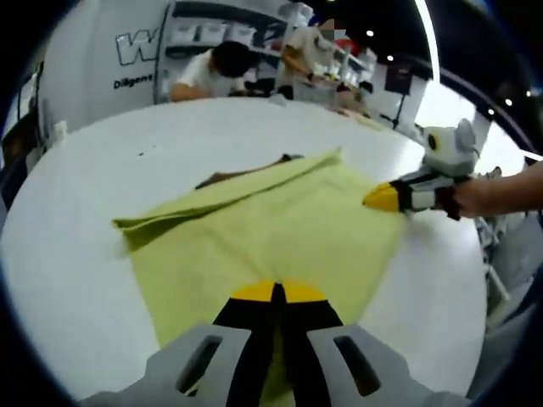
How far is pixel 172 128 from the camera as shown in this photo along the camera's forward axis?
1.166 ft

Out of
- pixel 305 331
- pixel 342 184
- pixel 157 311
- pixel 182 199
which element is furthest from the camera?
pixel 342 184

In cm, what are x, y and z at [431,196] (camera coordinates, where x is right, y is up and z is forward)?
(19.7, 1.0, 16.5)

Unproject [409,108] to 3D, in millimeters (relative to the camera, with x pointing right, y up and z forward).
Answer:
(3263, 2327, 3044)

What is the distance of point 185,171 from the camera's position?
0.22m

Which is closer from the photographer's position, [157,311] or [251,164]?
[157,311]

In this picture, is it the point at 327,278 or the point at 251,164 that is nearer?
the point at 327,278

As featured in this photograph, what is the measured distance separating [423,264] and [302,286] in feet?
0.60

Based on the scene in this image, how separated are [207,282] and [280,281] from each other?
0.173 ft

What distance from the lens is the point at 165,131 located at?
1.095 feet

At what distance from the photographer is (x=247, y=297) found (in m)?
0.09

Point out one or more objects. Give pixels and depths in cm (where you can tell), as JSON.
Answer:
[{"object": "white table", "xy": [76, 170]}, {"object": "yellow garment", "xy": [254, 229], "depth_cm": 15.9}, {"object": "brown collar", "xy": [222, 177], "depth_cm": 21.6}]

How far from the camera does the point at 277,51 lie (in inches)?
68.95

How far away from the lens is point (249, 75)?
2030 mm

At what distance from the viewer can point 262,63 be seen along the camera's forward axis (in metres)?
2.14

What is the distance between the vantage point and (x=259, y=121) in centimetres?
47.3

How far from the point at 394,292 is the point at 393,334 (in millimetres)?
45

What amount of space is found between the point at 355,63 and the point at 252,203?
425.5 centimetres
